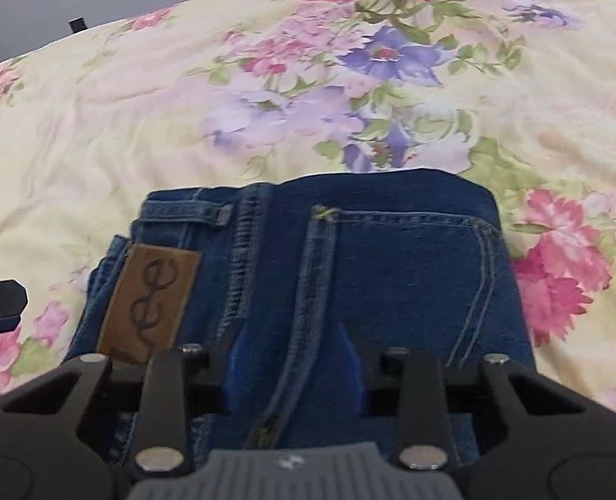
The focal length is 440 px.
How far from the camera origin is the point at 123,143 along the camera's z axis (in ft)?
1.328

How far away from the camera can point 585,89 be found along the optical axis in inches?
12.49

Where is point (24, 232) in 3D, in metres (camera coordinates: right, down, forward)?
(-0.265, -0.013, 0.361)

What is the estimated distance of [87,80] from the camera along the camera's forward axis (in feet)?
1.684

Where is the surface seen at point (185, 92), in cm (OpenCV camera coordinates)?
(-12.7, -16.2, 43.1)

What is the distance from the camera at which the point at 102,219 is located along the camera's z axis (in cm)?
35.0

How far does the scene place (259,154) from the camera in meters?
0.347

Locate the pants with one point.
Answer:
[388, 251]

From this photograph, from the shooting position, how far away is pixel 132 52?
1.759ft

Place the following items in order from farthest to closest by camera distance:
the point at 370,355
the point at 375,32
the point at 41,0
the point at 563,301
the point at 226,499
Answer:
the point at 41,0 > the point at 375,32 > the point at 563,301 > the point at 370,355 > the point at 226,499

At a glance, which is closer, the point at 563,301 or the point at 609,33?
the point at 563,301

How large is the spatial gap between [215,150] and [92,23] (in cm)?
182.9

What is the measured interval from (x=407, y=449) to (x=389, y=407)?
2.9 cm

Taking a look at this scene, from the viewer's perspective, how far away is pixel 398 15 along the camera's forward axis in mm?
440

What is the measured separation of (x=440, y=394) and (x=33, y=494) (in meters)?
0.069

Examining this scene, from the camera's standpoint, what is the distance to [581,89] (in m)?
0.318

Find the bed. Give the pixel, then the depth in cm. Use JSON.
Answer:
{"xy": [598, 89], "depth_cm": 31.3}

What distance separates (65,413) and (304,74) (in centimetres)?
39.3

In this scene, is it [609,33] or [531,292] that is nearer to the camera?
[531,292]
